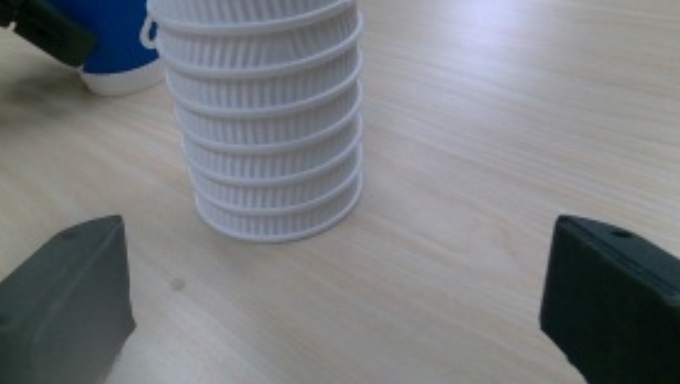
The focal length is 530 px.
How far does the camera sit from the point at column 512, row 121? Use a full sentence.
The range from the camera to the point at column 512, row 121 is 28.7 cm.
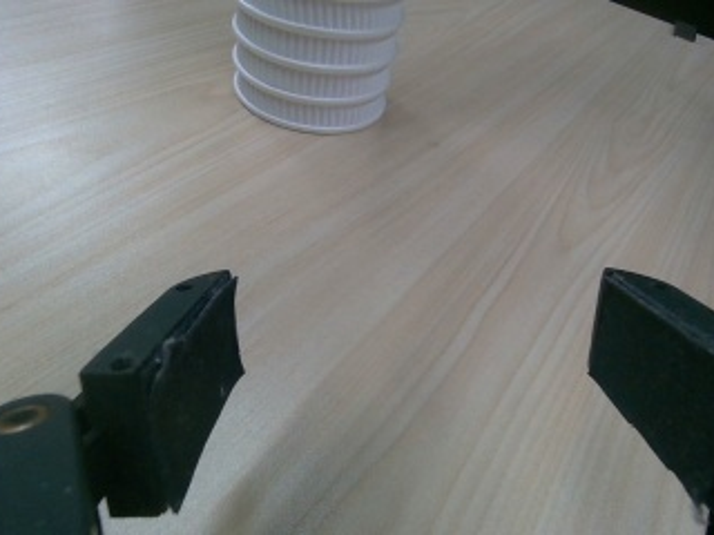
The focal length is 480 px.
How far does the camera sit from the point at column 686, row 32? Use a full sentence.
The range from the camera to the point at column 686, row 32 is 45.9 cm.
